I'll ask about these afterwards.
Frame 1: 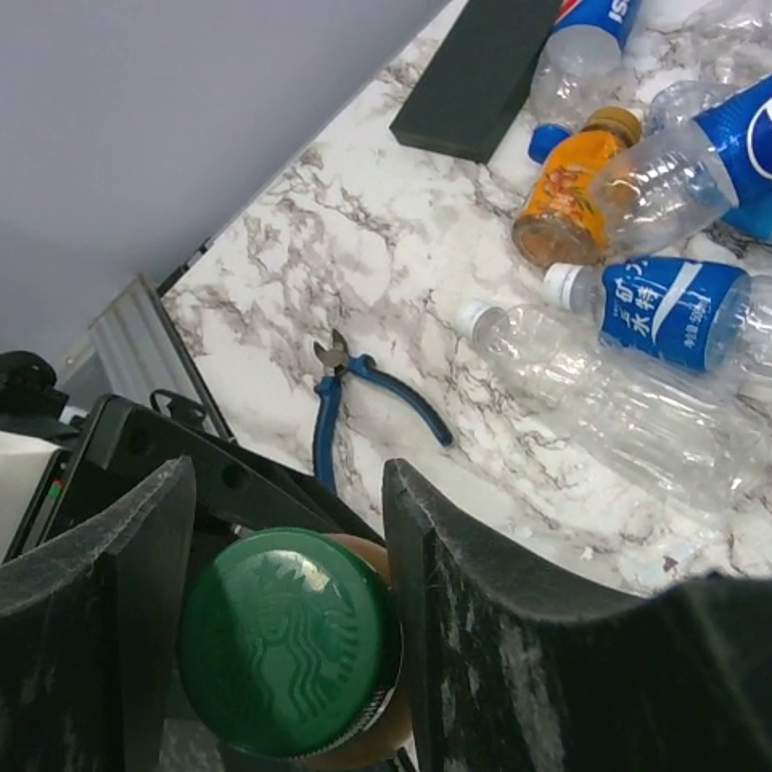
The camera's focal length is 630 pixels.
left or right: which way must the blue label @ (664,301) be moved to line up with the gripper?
left
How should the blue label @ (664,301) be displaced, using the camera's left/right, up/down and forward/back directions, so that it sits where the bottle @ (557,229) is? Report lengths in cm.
left 4.2 cm, then up 5.6 cm, then forward 5.4 cm
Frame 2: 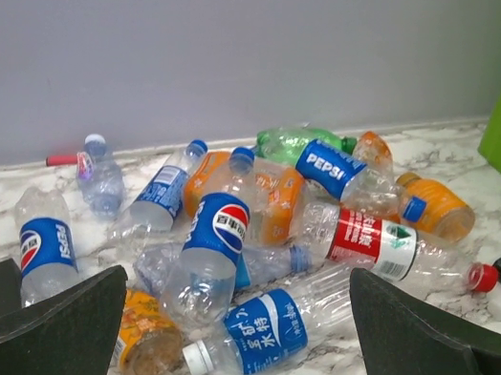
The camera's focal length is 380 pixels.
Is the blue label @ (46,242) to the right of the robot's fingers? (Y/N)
N
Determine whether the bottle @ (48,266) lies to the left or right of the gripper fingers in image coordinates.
left
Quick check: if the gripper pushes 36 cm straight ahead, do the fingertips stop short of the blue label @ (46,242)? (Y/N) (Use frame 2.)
N
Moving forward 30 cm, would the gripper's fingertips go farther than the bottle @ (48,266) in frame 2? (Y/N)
Y
